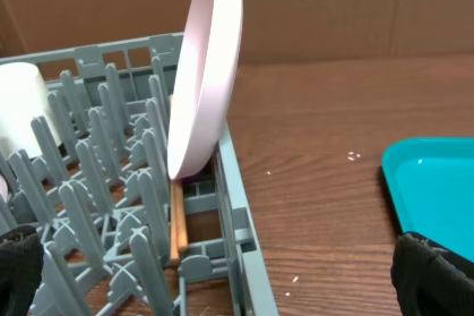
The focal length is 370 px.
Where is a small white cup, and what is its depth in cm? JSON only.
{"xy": [10, 85], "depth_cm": 35.5}
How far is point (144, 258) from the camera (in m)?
0.198
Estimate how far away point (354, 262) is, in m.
0.276
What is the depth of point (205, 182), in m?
0.332
